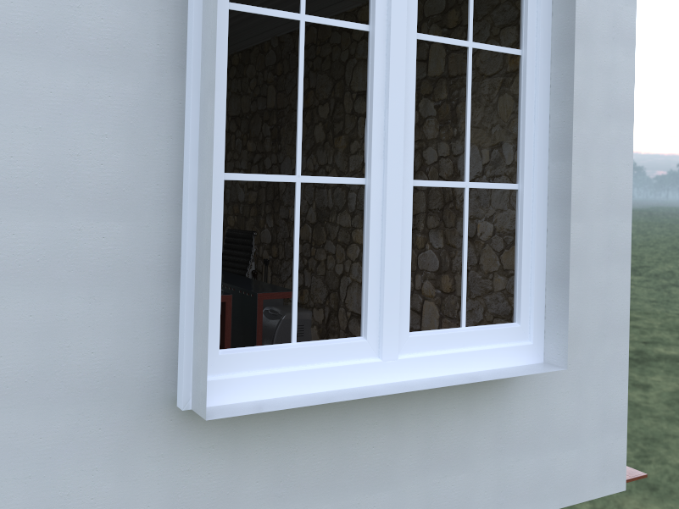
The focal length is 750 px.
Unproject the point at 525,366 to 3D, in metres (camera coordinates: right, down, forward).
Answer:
(0.75, 0.45, 3.05)

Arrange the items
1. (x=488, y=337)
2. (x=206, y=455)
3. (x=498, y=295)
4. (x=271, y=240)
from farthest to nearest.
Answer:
(x=271, y=240) > (x=498, y=295) > (x=488, y=337) > (x=206, y=455)

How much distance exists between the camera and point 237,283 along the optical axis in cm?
508

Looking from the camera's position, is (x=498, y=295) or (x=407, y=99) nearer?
(x=407, y=99)

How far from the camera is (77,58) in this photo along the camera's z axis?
7.30 ft

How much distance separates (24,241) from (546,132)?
201cm

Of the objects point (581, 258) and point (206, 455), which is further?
point (581, 258)

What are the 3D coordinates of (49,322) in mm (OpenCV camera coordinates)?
(-857, 198, 2261)

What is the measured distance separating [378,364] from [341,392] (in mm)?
189

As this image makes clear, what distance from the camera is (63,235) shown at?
2256 mm

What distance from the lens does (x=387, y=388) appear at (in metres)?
2.66

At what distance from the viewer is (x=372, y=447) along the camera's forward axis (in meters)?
2.89

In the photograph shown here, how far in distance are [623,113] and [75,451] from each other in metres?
2.71

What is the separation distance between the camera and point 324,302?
6120 mm

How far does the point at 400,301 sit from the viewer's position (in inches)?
108

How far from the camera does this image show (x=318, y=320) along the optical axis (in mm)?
6205

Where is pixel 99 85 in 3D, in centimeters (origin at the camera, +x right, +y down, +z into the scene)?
(-73, -51, 226)

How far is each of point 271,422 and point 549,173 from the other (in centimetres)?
148

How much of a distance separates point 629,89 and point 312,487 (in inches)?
90.0

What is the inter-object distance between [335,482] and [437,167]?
2.50m

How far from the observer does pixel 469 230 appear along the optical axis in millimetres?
4539

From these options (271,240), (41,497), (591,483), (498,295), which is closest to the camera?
(41,497)

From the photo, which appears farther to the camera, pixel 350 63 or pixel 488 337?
pixel 350 63
